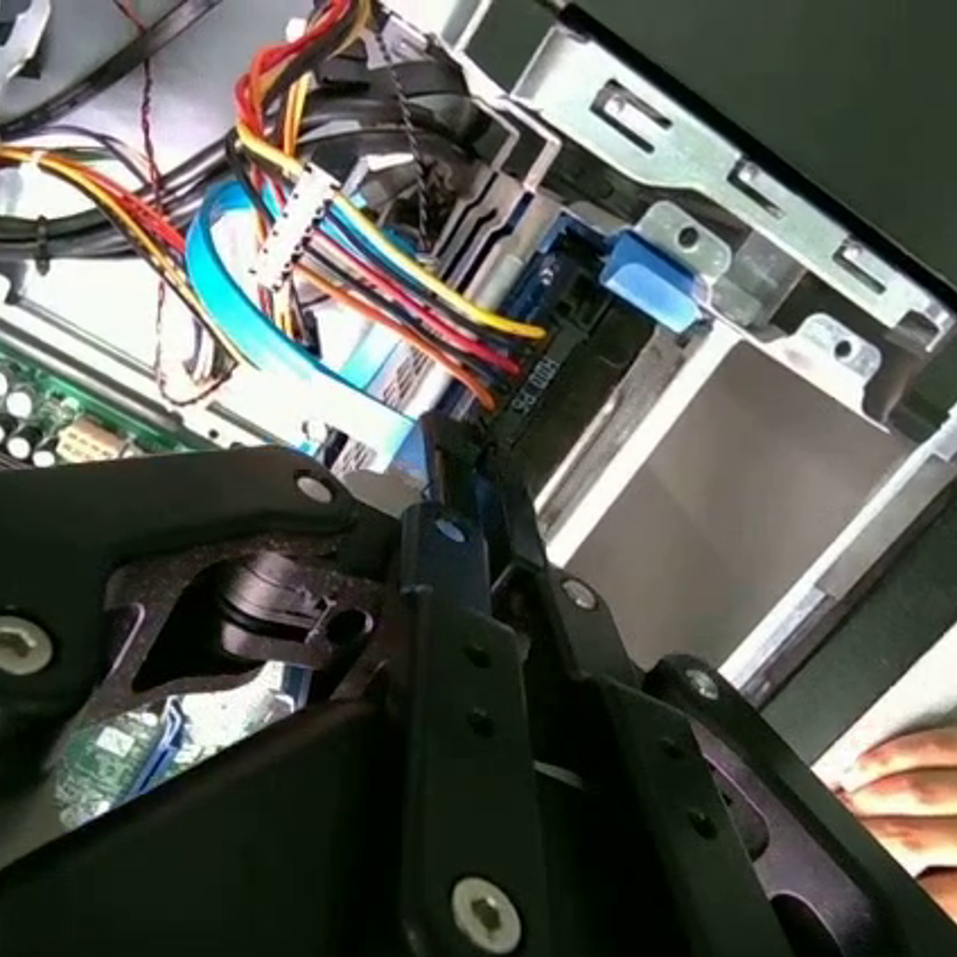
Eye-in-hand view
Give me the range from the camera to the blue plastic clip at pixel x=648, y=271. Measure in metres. About 0.148 m from the camera.
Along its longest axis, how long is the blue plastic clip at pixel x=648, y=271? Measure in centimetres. It's 2.0 cm long.
